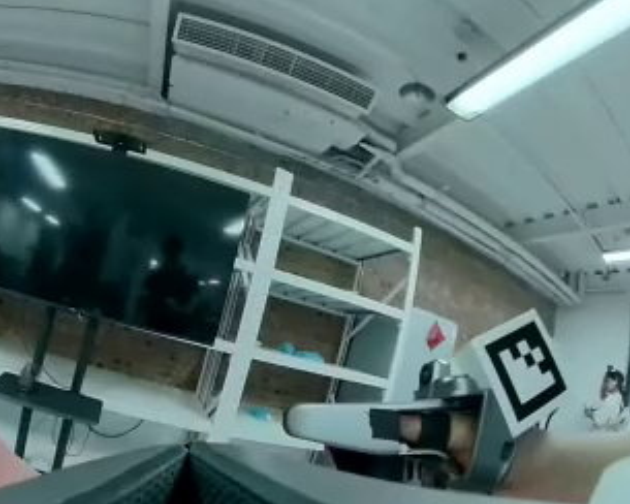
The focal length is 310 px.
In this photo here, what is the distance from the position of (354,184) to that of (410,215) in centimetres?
69.8

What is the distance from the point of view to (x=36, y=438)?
0.995 m

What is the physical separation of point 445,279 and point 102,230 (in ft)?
10.359

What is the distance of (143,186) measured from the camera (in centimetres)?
118.2

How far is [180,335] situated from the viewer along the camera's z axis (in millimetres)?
1158

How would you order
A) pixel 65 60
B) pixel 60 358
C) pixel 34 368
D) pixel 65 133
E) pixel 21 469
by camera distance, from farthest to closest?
pixel 65 60 → pixel 60 358 → pixel 65 133 → pixel 34 368 → pixel 21 469

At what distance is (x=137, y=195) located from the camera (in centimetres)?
116.2

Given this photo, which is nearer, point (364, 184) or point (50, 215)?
point (50, 215)

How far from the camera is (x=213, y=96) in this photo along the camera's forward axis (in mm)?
1990

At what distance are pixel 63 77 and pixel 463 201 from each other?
12.807 feet

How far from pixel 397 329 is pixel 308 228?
863 millimetres

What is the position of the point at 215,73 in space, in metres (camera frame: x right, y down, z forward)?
(-0.526, -1.125, 1.776)

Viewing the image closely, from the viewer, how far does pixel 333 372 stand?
1746 mm

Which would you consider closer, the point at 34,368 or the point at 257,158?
the point at 34,368

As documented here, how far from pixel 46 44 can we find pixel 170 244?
2189 millimetres

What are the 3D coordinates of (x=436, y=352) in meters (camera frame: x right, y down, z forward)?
(0.875, 0.660, 2.215)

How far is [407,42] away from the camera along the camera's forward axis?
73.47 inches

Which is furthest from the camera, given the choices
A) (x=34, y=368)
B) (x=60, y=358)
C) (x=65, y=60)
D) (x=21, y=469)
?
(x=65, y=60)

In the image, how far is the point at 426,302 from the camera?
3139 millimetres

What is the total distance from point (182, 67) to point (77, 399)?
1.987 metres

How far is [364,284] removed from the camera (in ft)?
9.052

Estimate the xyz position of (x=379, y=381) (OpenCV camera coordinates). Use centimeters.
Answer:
(42.1, 75.8, 188.7)
